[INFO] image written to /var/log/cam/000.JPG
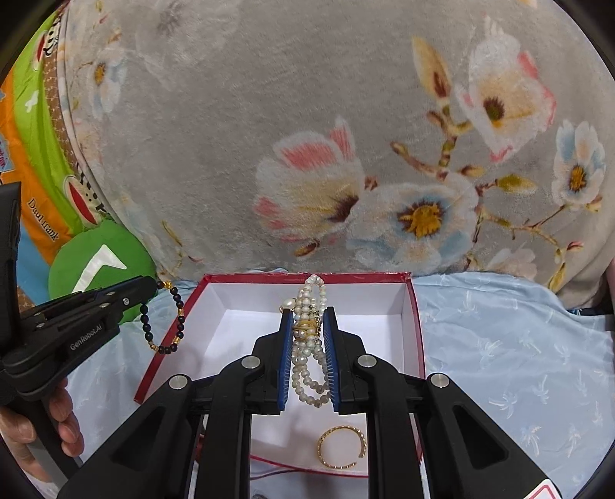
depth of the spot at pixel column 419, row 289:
36.5 cm.
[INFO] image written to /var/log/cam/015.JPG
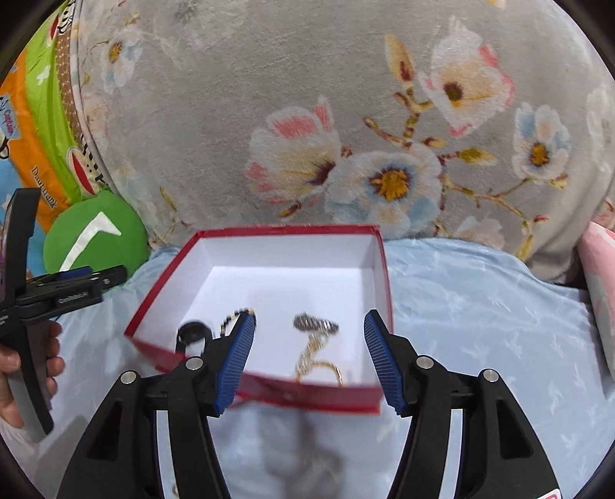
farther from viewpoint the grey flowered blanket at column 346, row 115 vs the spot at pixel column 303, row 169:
The spot at pixel column 303, row 169.
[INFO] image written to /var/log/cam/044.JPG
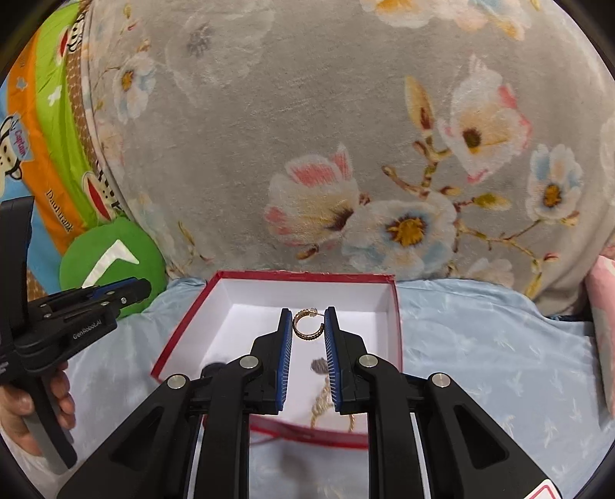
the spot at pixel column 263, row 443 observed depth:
24.6 cm.
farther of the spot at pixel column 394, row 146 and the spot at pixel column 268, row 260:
The spot at pixel column 268, row 260.
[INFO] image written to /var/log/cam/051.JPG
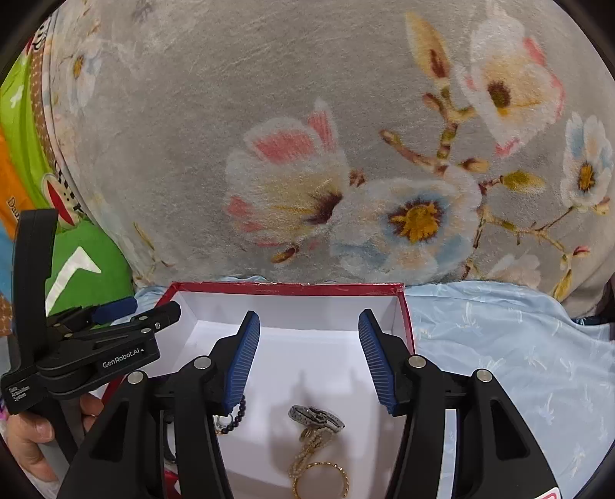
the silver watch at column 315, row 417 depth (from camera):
21.7 cm.
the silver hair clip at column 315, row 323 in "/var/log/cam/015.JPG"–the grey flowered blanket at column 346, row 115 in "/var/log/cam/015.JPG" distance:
31.1 cm.
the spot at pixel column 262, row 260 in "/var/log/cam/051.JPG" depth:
37.6 cm.
